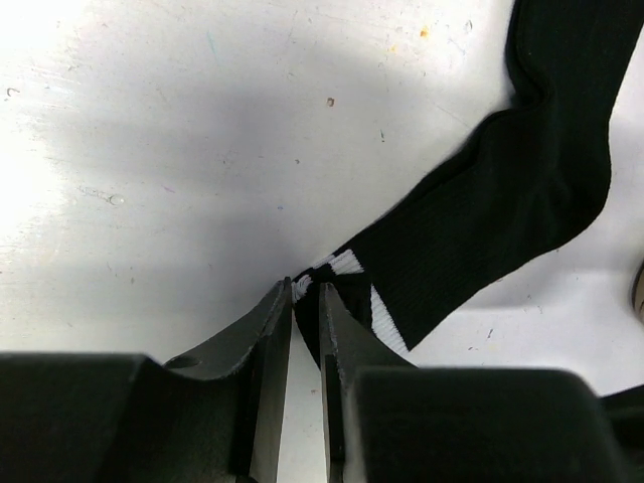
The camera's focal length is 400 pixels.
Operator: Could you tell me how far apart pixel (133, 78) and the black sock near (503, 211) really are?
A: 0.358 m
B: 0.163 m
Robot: B
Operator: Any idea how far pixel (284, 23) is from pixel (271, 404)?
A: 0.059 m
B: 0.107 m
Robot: B
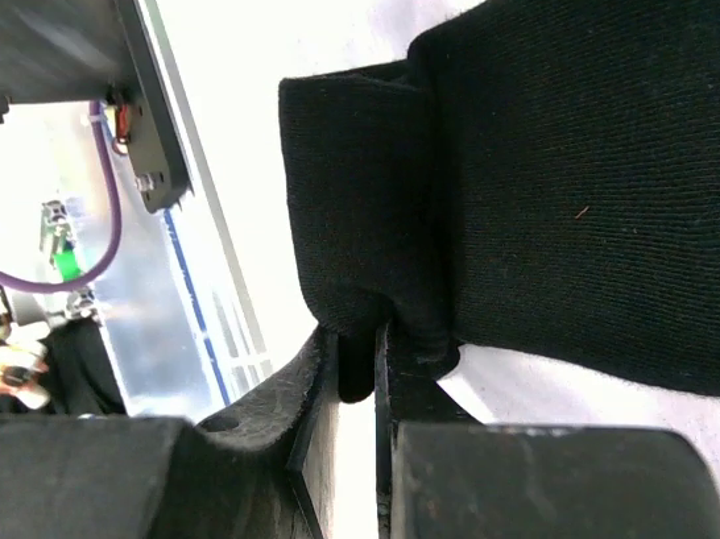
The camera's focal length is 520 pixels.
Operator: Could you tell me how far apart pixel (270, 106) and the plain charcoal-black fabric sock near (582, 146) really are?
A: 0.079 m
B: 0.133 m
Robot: B
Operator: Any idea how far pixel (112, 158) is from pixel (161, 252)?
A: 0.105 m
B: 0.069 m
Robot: A
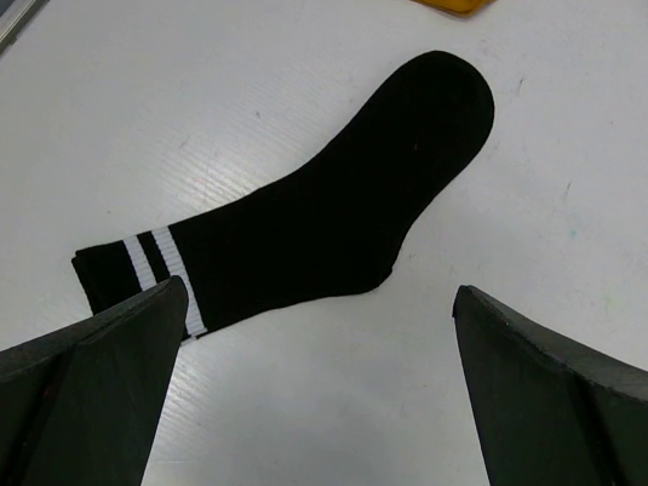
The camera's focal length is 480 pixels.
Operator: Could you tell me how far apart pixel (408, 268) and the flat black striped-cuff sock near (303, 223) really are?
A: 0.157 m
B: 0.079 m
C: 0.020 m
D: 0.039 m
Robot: B
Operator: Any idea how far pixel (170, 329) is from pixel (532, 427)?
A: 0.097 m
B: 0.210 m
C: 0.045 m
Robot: A
